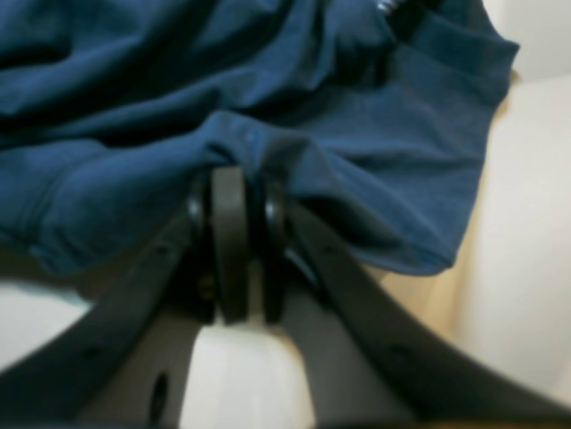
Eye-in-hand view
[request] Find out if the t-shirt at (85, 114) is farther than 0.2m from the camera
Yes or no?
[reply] No
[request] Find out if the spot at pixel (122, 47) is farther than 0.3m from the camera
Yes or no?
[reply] No
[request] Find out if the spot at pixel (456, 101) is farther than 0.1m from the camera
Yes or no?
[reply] Yes
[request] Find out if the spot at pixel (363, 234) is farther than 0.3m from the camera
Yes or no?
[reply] No
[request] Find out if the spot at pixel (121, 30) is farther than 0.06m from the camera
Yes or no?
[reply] Yes
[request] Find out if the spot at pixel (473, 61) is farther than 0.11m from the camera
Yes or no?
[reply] Yes
